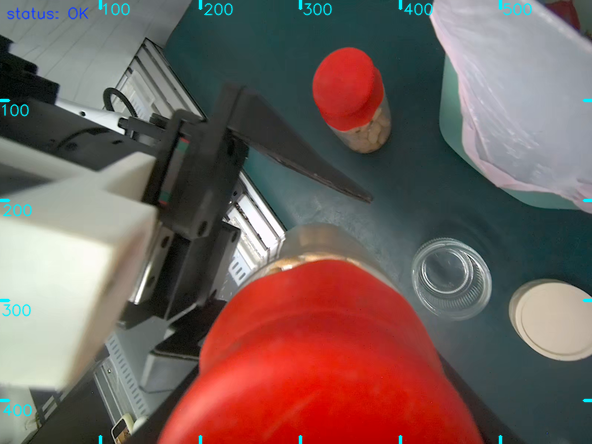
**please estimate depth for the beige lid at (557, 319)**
about 25.3 cm

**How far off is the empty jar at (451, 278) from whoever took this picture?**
about 31.2 cm

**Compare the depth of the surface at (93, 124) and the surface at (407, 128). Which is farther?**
the surface at (407, 128)

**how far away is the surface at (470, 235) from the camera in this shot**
about 30.4 cm

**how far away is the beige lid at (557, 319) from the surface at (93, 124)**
about 42.7 cm

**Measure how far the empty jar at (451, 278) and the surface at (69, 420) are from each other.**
about 85.7 cm

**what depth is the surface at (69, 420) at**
about 62.5 cm

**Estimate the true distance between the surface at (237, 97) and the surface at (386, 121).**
about 24.2 cm

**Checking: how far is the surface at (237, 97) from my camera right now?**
about 10.8 cm

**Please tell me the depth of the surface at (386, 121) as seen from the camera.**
about 29.6 cm

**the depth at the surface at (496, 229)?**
about 29.2 cm

